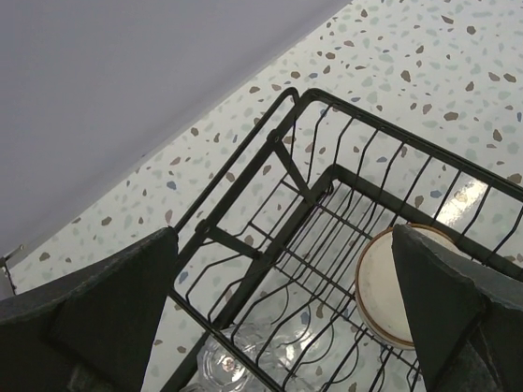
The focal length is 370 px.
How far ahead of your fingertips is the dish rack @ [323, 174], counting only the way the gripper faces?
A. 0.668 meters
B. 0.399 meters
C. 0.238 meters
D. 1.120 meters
C
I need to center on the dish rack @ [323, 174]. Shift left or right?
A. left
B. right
B
